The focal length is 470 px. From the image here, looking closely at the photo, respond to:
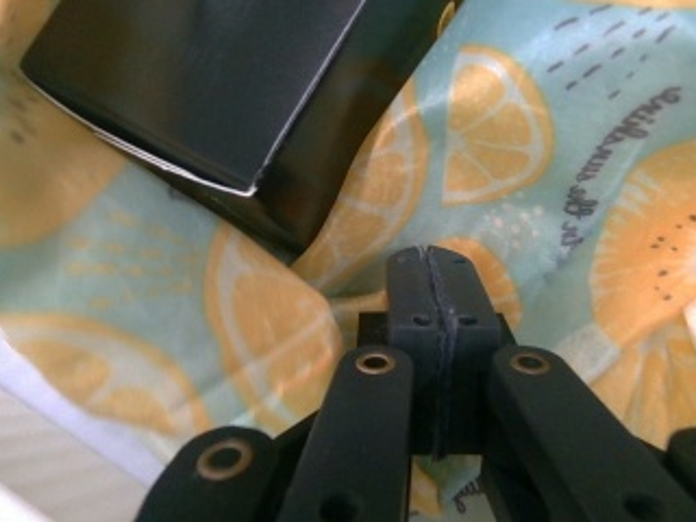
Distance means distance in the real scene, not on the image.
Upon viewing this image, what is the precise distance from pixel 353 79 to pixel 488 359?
5.4 cm

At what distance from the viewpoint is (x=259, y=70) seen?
0.075m

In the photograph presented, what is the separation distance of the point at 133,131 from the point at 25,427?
80 mm

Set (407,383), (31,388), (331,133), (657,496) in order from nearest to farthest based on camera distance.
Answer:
(657,496) → (407,383) → (331,133) → (31,388)

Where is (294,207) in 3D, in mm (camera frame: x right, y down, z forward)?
(-10, -10, 93)

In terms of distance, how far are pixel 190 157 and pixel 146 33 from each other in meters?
0.022

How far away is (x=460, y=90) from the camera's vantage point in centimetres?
9.3

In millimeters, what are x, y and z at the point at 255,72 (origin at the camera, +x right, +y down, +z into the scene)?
(-14, -30, 75)

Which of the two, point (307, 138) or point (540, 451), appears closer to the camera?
point (540, 451)

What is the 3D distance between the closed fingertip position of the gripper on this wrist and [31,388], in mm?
102

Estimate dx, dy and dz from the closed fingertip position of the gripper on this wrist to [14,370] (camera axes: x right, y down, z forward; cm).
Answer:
(-10.4, 2.1, 1.6)

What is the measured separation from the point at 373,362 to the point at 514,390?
22 mm

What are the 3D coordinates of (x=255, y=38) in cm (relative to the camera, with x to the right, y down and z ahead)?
(-1.5, -3.5, 7.6)

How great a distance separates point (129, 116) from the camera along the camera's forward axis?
77mm

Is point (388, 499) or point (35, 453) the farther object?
point (35, 453)

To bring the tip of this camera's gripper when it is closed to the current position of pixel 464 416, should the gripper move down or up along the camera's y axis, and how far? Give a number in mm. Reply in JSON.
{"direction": "down", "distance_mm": 19}

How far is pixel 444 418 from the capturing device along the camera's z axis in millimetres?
80

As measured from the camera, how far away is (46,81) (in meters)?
0.079

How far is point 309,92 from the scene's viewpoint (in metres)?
0.074

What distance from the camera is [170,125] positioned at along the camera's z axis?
0.248 feet

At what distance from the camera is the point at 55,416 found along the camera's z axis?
12.3cm

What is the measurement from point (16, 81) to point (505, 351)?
0.300 ft

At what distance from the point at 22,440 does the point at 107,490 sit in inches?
0.87

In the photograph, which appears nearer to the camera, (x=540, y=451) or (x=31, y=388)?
(x=540, y=451)

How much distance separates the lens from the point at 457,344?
0.077 m

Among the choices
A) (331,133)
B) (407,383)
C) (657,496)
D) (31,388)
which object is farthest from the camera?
(31,388)
